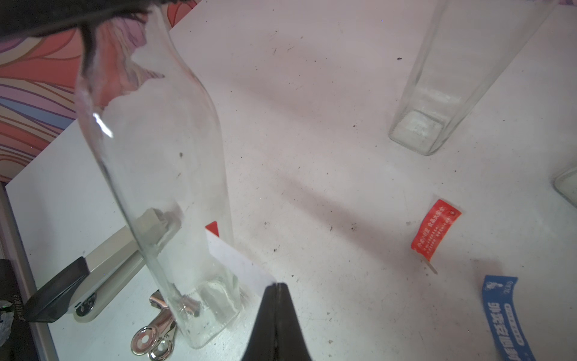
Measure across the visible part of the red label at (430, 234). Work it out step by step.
Physical span ≈ 5.5 cm
Endpoints: (419, 253), (449, 205)
Span in the image = √((449 − 419)² + (253 − 205)²) = 57 px
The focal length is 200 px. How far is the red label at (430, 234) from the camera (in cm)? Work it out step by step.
Depth = focal length × physical span ÷ span in the image = 200 × 5.5 ÷ 57 = 19.3 cm
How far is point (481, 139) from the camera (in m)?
0.225
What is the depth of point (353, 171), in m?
0.245
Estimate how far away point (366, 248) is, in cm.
20.8
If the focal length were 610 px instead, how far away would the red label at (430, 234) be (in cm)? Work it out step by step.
Depth = focal length × physical span ÷ span in the image = 610 × 5.5 ÷ 57 = 58.9 cm
